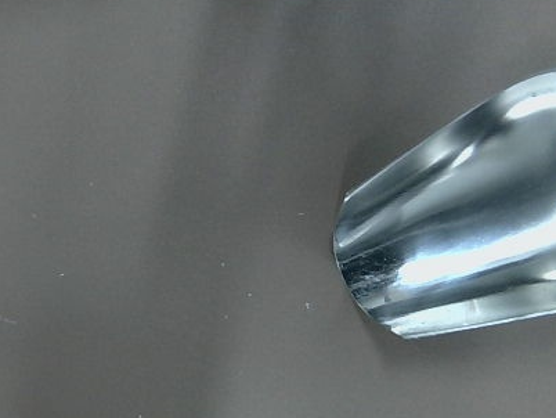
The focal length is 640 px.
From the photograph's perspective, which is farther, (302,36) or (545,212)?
(302,36)

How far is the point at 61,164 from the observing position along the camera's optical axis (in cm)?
29.7

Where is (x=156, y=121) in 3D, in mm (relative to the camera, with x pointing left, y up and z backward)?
(56, 41, -299)

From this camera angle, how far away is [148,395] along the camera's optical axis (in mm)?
287

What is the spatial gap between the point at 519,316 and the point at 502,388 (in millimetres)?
38

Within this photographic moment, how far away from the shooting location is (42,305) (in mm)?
291

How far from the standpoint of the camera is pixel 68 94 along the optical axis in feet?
0.983

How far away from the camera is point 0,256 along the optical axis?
29.2 cm

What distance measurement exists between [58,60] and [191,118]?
68 mm

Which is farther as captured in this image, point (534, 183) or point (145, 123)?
point (145, 123)

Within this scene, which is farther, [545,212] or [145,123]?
[145,123]

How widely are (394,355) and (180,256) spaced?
0.108 m

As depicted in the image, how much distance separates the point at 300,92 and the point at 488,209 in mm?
100

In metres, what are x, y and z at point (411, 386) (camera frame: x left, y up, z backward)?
(-0.061, -0.081, -0.290)

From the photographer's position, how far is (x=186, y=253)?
29.4cm

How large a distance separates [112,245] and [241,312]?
0.220ft

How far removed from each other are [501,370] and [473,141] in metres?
0.105

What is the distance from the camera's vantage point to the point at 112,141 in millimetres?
298

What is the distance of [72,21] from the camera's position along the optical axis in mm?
303

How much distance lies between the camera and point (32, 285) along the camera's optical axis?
291mm

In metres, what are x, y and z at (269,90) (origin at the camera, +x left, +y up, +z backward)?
(0.004, 0.055, -0.302)
